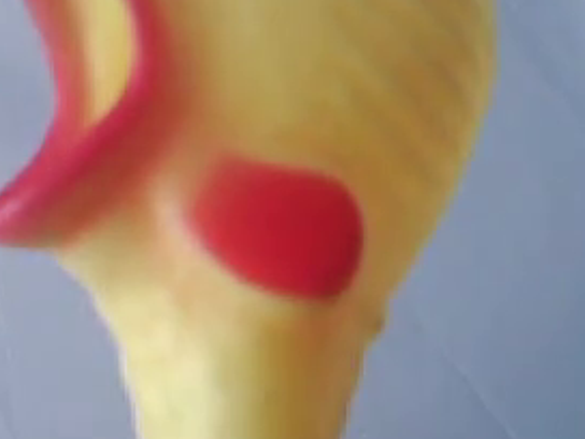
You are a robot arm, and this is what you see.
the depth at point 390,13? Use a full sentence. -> From the viewpoint of this photo, point 390,13 is 3.6 inches away.
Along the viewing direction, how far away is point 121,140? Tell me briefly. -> In camera coordinates, point 121,140 has a depth of 3.4 inches.
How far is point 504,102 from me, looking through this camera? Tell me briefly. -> The photo places point 504,102 at a depth of 29.2 inches.
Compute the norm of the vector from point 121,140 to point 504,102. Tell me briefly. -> Point 121,140 and point 504,102 are 26.8 inches apart.
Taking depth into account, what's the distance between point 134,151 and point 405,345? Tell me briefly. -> Point 134,151 and point 405,345 sit about 23.4 inches from each other.
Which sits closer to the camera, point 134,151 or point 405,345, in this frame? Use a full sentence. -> For point 134,151 versus point 405,345, closer to the camera is point 134,151.
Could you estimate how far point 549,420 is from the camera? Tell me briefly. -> The photo places point 549,420 at a depth of 27.8 inches.
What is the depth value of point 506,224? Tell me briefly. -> The distance from the camera to point 506,224 is 28.5 inches.
